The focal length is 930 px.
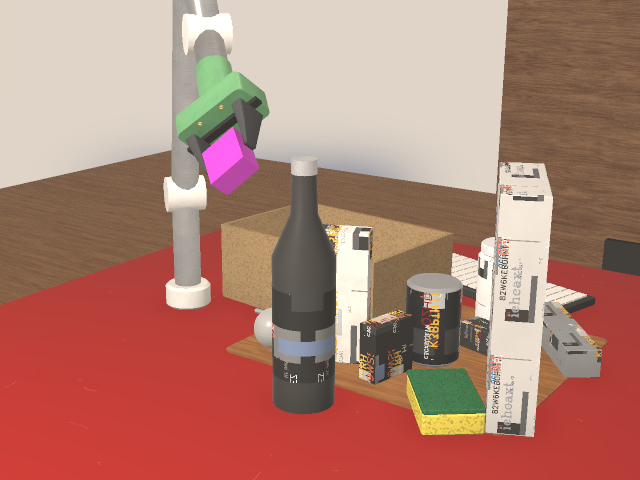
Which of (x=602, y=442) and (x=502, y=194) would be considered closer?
(x=502, y=194)

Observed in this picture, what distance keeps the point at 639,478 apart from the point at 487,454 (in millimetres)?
158

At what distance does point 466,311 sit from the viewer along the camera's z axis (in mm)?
1440

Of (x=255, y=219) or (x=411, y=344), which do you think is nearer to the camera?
(x=411, y=344)

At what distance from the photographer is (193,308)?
143.8 cm

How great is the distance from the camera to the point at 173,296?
143.5cm

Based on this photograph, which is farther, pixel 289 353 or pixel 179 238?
pixel 179 238

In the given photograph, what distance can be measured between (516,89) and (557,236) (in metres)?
0.67

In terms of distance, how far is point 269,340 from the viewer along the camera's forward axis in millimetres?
1269

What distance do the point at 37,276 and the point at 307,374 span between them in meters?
3.59

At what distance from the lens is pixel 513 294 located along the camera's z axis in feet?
3.33

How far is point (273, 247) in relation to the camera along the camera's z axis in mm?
1398

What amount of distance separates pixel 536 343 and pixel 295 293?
27.4cm

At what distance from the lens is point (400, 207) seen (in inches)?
226.26

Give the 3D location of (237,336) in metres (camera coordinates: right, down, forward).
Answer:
(-0.118, 0.138, 1.340)

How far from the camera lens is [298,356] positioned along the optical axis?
3.575ft

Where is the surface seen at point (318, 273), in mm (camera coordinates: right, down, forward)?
(-2, 38, 1065)
